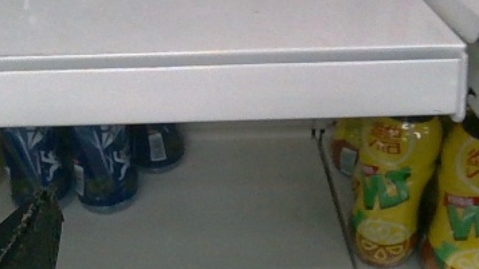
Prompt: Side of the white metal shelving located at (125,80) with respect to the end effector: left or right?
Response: left

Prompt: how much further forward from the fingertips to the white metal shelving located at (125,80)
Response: 159 mm

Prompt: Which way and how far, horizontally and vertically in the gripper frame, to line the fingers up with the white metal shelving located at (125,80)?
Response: left 58 mm, then down 62 mm

